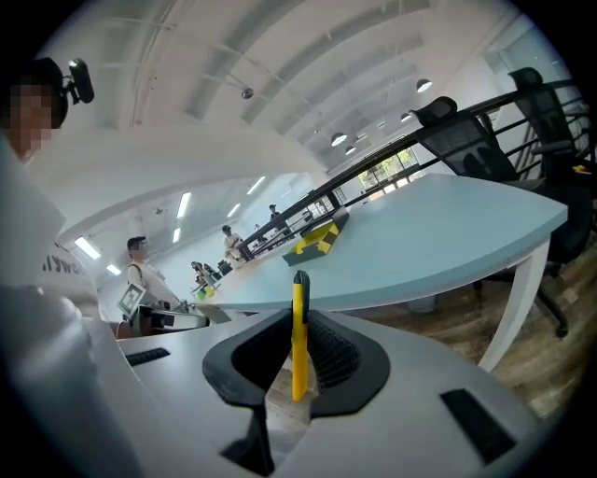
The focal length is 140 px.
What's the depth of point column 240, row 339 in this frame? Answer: 2.6 inches
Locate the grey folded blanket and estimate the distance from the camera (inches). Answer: grey folded blanket not visible
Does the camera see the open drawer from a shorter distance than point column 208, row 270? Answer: can't see any open drawer
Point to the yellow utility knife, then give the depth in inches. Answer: column 298, row 328, 3.9 inches
